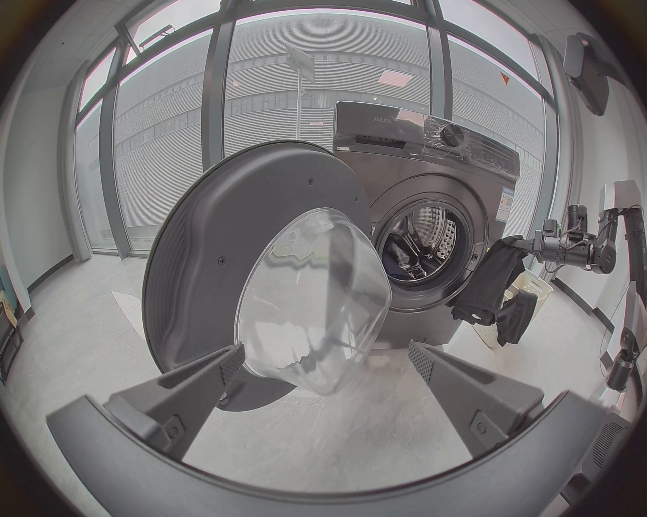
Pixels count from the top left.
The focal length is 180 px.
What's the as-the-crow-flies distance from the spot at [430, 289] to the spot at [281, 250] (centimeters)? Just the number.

54.7

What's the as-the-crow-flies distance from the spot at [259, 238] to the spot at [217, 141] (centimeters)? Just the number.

124.9

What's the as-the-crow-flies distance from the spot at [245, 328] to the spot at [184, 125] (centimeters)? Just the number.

145.8

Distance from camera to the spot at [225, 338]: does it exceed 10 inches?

No

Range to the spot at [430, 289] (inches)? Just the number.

21.0

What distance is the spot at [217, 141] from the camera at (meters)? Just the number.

0.922

